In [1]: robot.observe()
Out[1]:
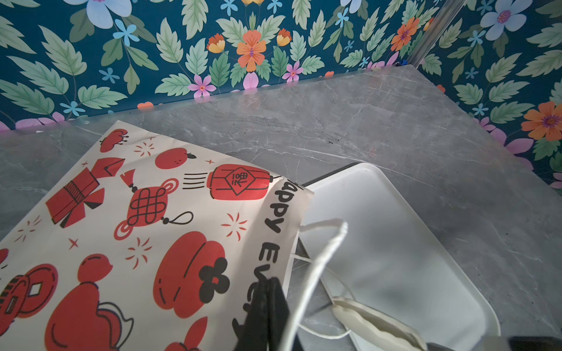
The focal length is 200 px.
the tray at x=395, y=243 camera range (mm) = 334
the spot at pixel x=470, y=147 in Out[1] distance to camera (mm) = 486
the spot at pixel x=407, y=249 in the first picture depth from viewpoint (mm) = 332
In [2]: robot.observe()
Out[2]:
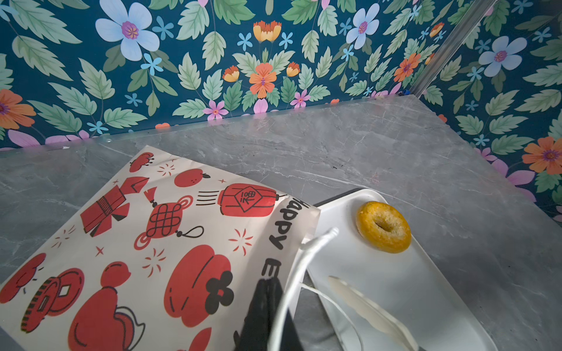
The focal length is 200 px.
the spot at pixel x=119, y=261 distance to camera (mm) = 166
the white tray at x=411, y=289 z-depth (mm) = 330
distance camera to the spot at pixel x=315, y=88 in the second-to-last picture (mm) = 529
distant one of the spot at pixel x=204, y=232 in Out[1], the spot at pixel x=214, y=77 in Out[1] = spot at pixel x=214, y=77 in Out[1]
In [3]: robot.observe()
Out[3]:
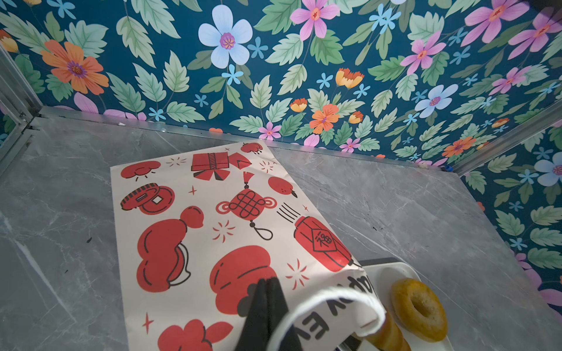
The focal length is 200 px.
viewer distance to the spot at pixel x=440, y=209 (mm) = 550
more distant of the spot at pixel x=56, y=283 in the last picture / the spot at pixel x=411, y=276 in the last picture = spot at pixel x=411, y=276 in the last picture
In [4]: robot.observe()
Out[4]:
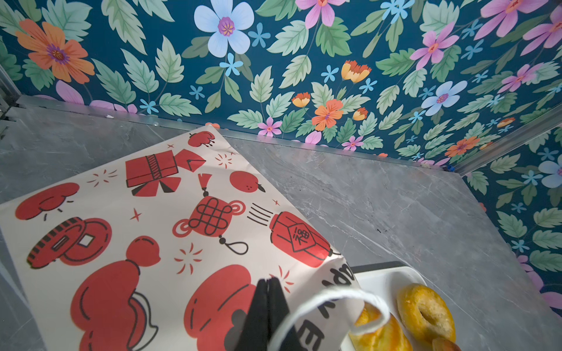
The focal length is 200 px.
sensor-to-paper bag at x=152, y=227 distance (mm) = 178
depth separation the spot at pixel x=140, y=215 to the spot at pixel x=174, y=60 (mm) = 143
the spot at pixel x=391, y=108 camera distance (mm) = 465
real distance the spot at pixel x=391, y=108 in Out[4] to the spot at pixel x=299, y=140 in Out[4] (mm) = 226
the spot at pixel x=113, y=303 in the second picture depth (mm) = 143
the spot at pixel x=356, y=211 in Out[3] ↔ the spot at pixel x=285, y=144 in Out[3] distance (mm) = 234
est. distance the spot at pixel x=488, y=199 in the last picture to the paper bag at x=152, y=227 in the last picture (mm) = 938
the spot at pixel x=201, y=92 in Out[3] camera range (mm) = 396
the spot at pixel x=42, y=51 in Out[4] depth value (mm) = 301
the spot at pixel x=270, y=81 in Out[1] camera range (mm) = 528
